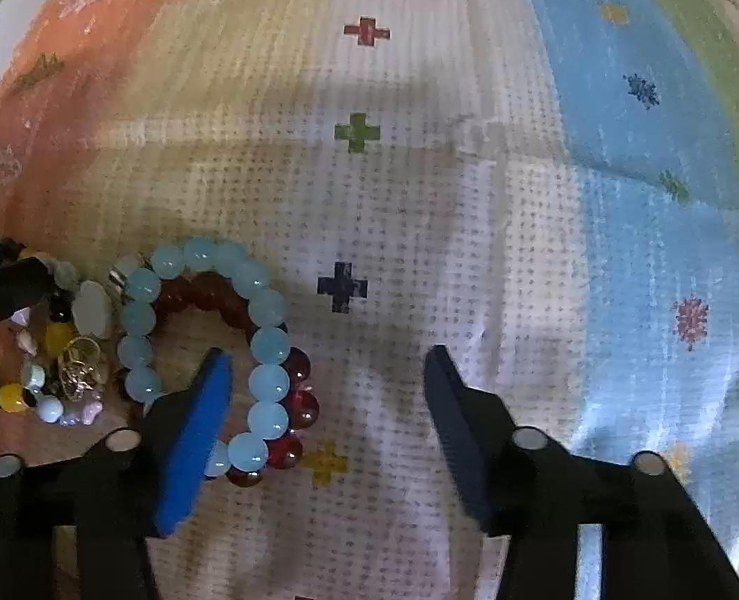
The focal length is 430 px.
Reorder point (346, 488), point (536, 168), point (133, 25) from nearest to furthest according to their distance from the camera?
point (346, 488), point (536, 168), point (133, 25)

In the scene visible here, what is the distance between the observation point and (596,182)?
14.9 cm

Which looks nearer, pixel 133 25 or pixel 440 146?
pixel 440 146

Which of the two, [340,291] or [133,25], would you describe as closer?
[340,291]

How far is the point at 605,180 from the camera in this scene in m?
0.15

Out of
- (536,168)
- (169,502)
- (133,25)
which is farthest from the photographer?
(133,25)

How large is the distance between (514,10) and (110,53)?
213 mm

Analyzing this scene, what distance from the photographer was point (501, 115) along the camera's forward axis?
0.505ft

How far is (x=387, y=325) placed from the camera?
13.6 cm

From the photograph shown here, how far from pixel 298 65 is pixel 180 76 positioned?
5.5 centimetres

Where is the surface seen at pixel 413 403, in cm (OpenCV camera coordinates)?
(1.4, 3.3, 13.2)

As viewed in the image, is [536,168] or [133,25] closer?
[536,168]

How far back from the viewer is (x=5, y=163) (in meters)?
0.15

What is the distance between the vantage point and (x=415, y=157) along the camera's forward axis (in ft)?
0.48

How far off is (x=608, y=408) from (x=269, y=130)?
16.3 centimetres

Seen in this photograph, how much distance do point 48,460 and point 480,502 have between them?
0.16m

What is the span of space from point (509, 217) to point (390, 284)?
0.161 ft

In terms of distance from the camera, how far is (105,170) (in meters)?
0.15

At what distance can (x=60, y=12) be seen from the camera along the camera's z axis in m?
0.17

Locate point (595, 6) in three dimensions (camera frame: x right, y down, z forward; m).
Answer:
(0.138, -0.164, 0.179)

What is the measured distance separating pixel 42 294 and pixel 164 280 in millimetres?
55

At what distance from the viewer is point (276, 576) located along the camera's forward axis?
11.8cm

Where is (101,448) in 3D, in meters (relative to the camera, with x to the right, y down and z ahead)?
(-0.053, 0.032, 0.070)
